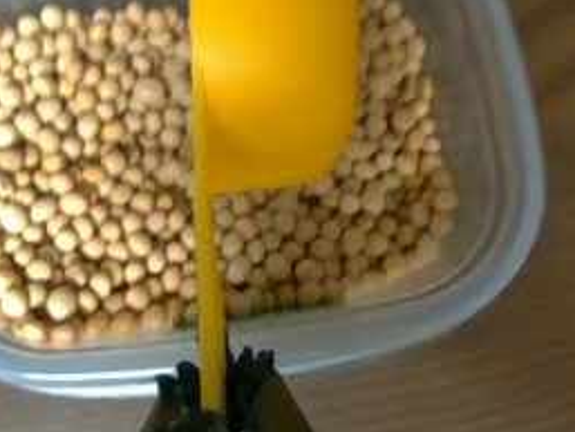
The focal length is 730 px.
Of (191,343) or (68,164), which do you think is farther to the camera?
(68,164)

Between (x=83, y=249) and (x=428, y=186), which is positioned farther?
(x=428, y=186)

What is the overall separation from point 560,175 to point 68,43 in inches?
6.71

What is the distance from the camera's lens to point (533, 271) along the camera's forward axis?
0.255m

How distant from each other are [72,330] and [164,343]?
0.076 feet

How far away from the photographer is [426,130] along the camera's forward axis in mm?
219

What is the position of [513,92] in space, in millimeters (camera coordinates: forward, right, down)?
(187, 56, -31)

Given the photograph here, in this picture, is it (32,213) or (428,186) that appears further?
(428,186)

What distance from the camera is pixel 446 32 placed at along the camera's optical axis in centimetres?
20.3

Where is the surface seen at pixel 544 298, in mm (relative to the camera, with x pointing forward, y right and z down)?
(254, 84, 27)

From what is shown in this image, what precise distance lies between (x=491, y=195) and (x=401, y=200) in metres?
0.033

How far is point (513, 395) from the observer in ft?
0.818

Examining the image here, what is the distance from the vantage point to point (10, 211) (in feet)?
0.608

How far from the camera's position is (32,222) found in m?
0.188

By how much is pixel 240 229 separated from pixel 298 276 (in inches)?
0.80

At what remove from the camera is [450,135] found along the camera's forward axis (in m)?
0.210

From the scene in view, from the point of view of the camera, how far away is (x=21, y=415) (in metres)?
0.235

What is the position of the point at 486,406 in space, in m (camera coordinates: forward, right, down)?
(0.248, 0.063, 0.061)

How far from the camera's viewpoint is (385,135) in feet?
0.713

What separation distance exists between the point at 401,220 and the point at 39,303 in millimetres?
104

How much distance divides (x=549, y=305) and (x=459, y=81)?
0.092m
